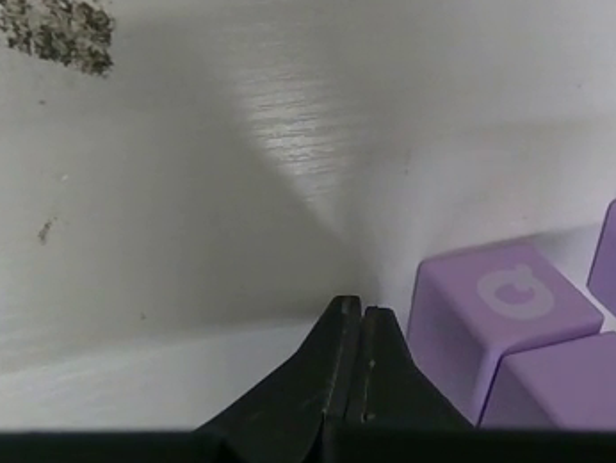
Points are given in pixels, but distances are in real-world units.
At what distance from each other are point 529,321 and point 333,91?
0.060 m

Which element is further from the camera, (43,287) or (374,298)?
(374,298)

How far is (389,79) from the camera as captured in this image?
0.407ft

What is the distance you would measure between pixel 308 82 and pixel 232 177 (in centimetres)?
2.1

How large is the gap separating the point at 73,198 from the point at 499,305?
82mm

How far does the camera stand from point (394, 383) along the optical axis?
9.6 centimetres

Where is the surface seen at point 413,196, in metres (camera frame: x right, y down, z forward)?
(0.022, -0.007, 0.141)

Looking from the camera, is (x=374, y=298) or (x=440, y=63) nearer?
(x=440, y=63)

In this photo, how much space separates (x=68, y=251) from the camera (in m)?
0.122

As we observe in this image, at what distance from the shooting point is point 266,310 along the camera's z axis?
0.475ft

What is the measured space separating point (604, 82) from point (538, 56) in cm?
2.0

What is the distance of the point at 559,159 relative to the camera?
0.150 m

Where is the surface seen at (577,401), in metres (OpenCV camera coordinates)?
(0.049, 0.031, 0.121)

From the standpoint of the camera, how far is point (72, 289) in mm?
126

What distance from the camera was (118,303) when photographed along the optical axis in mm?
131

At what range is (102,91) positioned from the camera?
0.109m

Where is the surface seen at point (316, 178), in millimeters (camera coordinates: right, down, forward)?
(2, -10, 131)

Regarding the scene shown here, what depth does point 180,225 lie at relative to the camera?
0.126 metres
